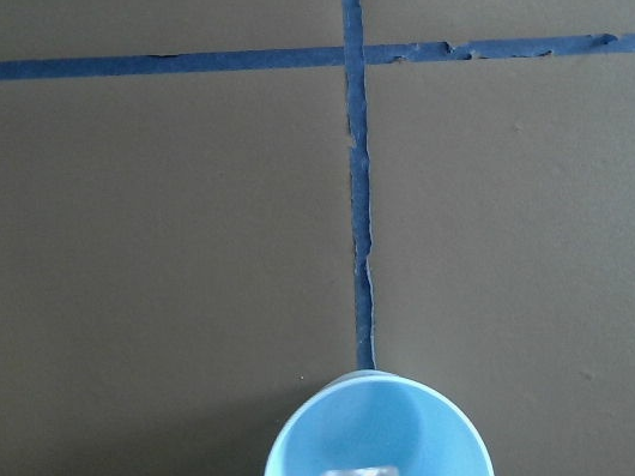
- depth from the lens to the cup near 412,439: 25.0 centimeters.
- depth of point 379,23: 28.1 centimeters.
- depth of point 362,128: 27.7 centimeters.
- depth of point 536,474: 25.9 centimeters.
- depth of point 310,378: 26.8 centimeters.
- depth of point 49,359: 27.6 centimeters.
